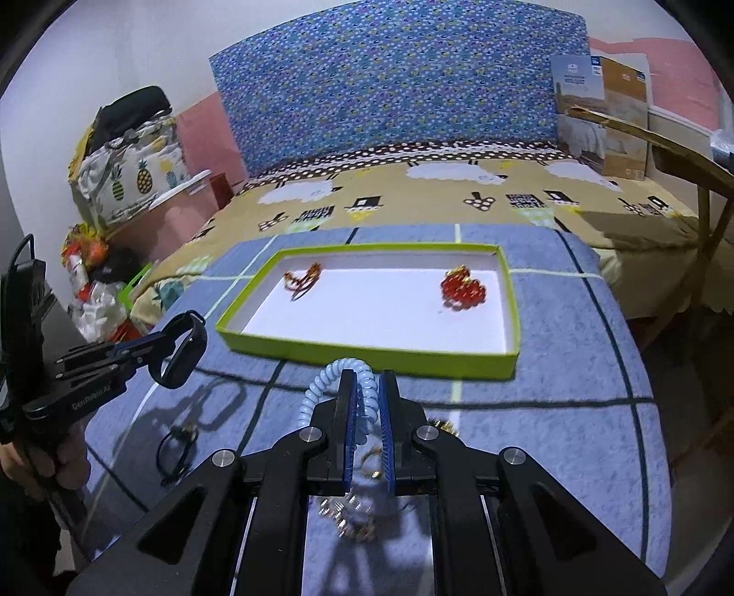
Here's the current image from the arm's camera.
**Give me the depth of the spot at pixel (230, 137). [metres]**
~1.221 m

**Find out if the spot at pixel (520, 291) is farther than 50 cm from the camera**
No

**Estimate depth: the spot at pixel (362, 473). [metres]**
~0.164 m

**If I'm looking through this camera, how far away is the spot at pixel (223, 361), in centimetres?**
~26.9 cm

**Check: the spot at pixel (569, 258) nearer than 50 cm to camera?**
Yes

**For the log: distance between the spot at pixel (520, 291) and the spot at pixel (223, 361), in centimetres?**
~32.1 cm

